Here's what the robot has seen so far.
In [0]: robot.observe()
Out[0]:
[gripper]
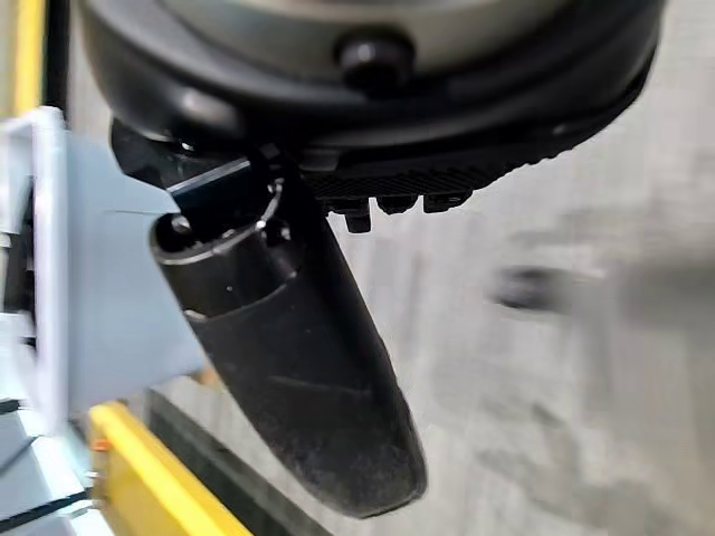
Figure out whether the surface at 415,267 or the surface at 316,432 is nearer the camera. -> surface at 316,432
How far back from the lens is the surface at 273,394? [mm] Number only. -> 82
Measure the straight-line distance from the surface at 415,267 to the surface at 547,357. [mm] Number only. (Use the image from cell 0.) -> 289
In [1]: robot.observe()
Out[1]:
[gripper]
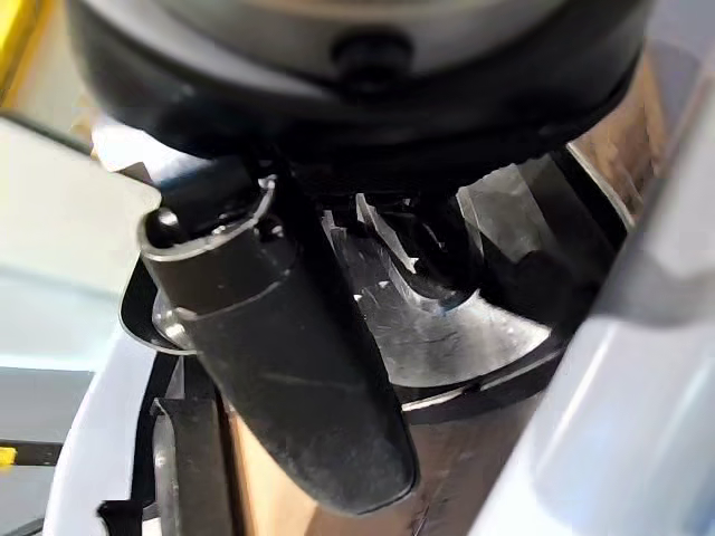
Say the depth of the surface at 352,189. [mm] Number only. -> 67
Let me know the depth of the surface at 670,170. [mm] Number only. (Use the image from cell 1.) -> 71
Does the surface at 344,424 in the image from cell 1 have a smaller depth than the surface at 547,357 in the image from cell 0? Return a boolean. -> true
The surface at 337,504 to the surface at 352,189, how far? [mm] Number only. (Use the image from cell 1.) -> 74
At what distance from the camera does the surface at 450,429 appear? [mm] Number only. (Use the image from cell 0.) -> 660
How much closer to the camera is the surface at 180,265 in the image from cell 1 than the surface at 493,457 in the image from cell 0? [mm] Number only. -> 550
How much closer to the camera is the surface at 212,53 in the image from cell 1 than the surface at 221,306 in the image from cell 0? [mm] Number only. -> 28
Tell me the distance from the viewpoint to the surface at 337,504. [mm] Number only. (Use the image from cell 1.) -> 82
